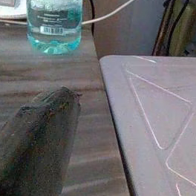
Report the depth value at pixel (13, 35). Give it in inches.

16.4

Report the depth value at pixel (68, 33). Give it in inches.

14.9

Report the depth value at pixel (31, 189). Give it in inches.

2.8

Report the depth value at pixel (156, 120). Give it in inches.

11.8

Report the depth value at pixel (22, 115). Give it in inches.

3.1

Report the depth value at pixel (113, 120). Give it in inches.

11.8

